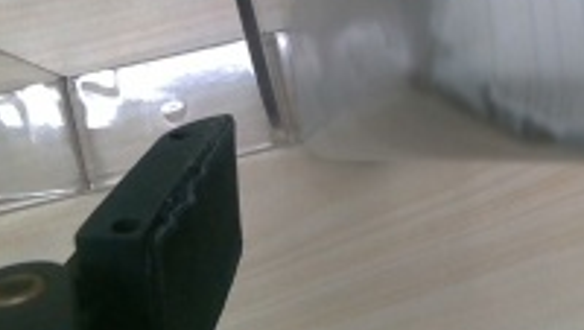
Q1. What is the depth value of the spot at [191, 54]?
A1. Approx. 256 mm

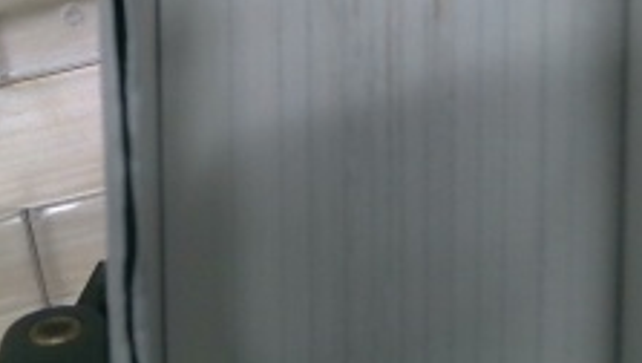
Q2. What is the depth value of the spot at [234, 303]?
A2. Approx. 60 mm

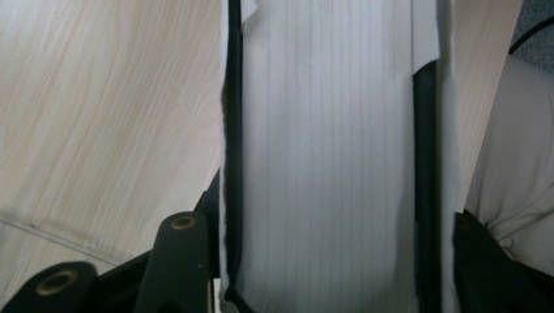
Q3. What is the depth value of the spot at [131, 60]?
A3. Approx. 272 mm

